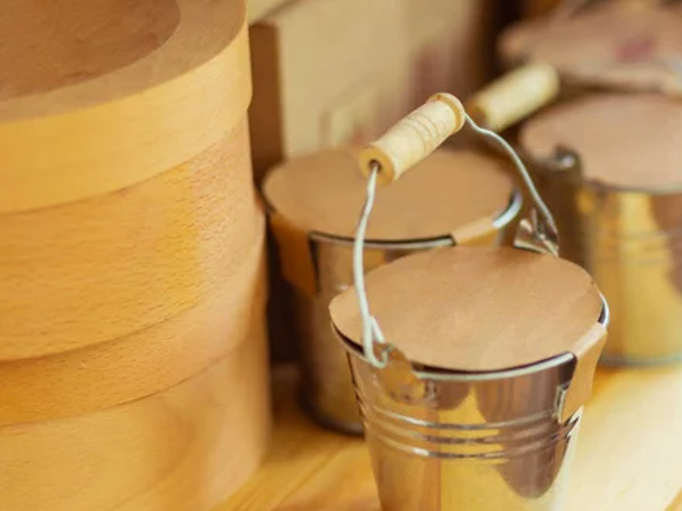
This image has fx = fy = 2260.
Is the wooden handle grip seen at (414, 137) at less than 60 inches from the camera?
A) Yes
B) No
A
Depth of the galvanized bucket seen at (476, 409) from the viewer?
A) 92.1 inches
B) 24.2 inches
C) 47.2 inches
B
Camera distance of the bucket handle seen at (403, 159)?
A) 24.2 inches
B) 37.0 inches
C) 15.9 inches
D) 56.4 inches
A
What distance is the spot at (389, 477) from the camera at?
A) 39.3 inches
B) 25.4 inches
B
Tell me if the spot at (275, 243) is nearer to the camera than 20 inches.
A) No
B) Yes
A
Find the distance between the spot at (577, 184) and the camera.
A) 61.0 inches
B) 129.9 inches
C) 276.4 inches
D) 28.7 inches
D
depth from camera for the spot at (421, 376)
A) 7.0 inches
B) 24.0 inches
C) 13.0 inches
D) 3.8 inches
B
